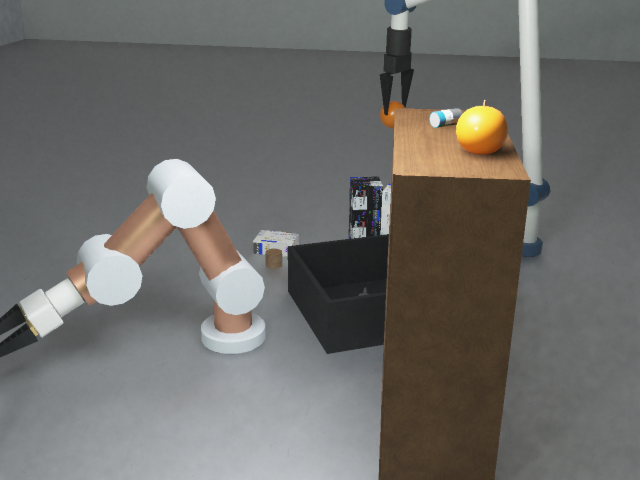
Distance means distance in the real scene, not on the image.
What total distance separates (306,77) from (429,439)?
328.5 centimetres

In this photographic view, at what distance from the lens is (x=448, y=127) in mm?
1270

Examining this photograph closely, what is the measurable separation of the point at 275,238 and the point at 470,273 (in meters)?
1.049

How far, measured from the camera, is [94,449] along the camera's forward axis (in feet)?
4.349

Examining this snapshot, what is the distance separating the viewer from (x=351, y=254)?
1.880 m

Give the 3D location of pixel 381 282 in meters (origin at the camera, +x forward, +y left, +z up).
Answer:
(1.920, -0.153, -0.105)

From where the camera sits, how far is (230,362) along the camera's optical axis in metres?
1.582

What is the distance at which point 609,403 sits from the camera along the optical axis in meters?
1.462

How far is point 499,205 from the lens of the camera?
1.042 meters

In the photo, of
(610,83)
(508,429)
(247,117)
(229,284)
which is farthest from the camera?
(610,83)

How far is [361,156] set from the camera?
2904 mm

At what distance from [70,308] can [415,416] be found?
70.2 centimetres

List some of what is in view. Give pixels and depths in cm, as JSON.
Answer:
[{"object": "battery", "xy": [445, 117], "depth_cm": 125.7}, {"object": "cylinder", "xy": [273, 258], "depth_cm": 198.4}]

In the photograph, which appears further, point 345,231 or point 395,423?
point 345,231

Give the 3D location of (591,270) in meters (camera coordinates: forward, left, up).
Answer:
(2.001, -0.702, -0.079)

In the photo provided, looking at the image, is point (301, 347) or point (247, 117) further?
point (247, 117)

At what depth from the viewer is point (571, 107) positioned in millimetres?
3654

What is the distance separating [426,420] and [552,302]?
0.766 m
